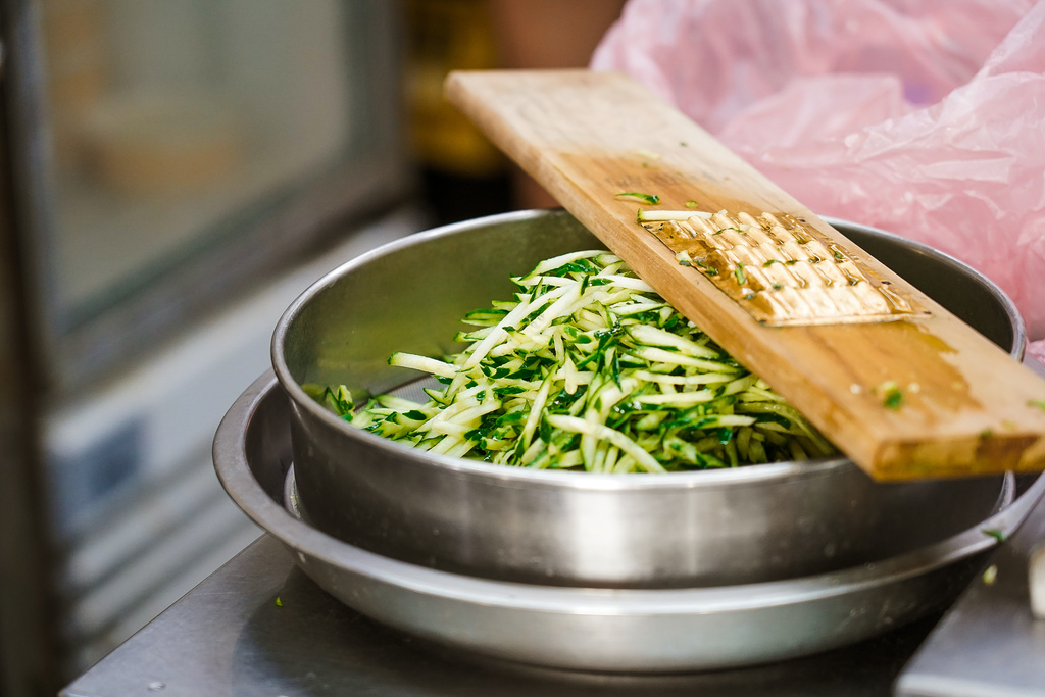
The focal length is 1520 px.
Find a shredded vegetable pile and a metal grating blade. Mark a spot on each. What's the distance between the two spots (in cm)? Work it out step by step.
Shredded vegetable pile: pixel (591, 385), depth ~ 63.6 cm
Metal grating blade: pixel (783, 269), depth ~ 62.1 cm
Offset across the image ~ 9.1 cm
Depth offset = 63.6 - 62.1 = 1.5 cm
Total distance = sqrt(offset across the image**2 + depth offset**2) = sqrt(9.1**2 + 1.5**2) = 9.2 cm
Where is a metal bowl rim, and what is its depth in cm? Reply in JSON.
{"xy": [574, 476], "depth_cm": 53.6}
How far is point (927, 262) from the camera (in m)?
0.717
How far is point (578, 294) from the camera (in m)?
0.696
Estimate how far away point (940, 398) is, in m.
0.537
